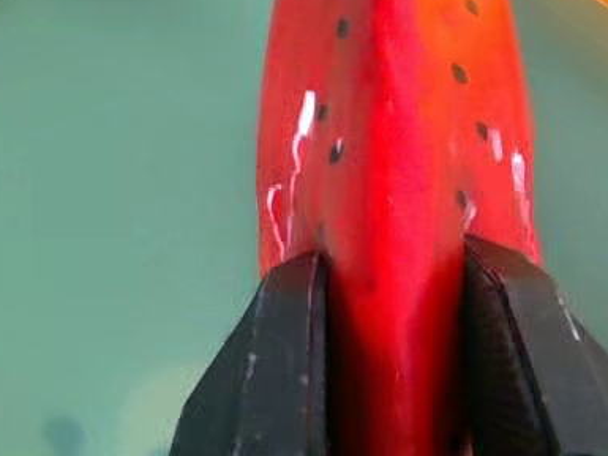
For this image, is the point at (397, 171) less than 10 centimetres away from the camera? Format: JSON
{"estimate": true}
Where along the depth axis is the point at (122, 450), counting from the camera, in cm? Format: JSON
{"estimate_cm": 16.0}
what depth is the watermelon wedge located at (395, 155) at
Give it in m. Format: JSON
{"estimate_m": 0.072}
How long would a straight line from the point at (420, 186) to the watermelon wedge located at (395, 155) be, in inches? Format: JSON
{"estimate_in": 0.2}
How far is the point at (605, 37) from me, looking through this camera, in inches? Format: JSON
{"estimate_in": 6.9}
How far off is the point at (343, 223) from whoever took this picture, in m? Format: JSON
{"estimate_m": 0.077}
